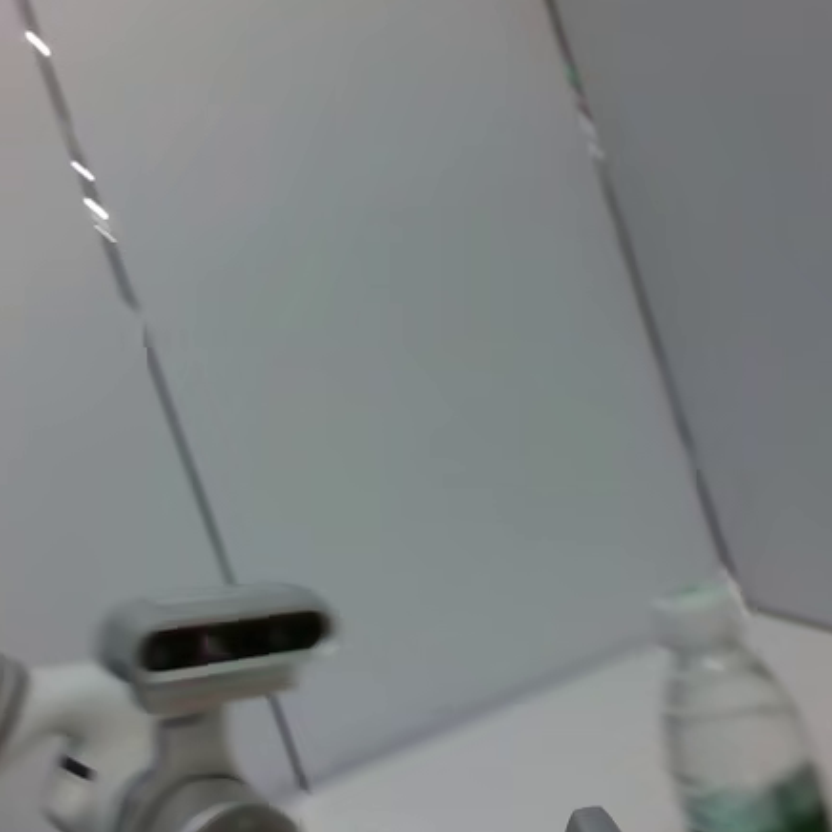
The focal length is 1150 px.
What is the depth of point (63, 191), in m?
0.85
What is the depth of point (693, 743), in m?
0.48
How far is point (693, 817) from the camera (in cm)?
48.6
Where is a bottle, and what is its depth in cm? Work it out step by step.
Position in the image: (735, 764)
Edge pixels: (670, 774), (806, 731)
Apparent span = √((806 - 670)² + (774 - 731)²) = 143 px
Physical span ≈ 5.8 cm
Depth = focal length × physical span / apparent span = 1150 × 5.8 / 143 = 46.6 cm
